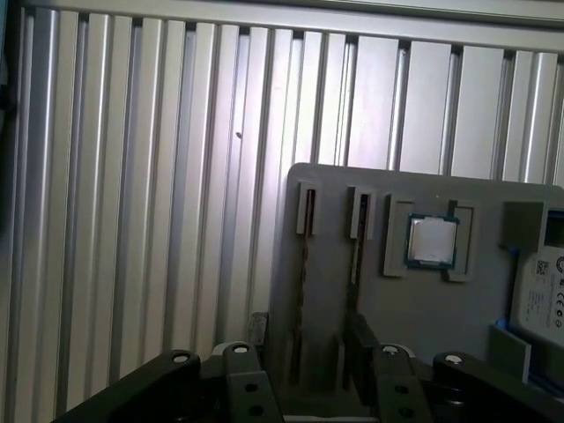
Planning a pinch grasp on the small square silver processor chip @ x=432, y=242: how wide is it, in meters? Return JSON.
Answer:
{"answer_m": 0.033}
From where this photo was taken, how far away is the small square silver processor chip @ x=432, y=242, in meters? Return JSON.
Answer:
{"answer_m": 0.242}
